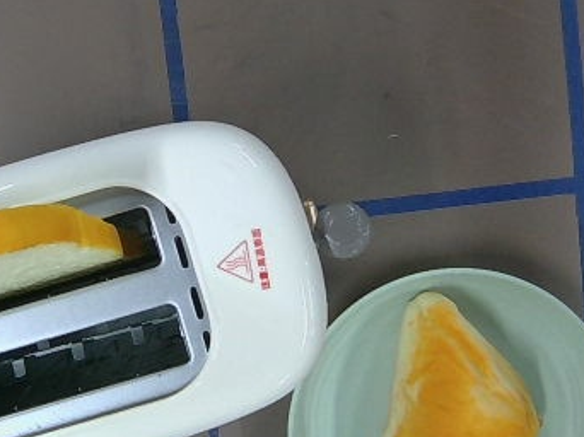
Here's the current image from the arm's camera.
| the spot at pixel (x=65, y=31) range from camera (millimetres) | 463 |
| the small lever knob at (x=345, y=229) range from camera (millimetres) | 347 |
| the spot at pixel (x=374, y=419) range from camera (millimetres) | 505 |
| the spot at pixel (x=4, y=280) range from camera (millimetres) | 290 |
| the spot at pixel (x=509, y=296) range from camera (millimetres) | 492 |
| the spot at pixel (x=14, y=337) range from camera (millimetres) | 316 |
